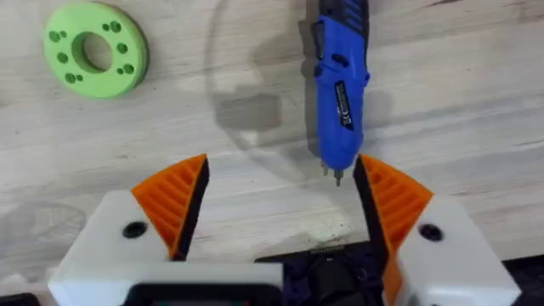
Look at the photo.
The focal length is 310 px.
measured distance pixel <494, 44> to pixel <251, 85> (m):
0.262
pixel <440, 167> range from camera (m):
0.379
pixel <43, 106> depth estimate (m):
0.329
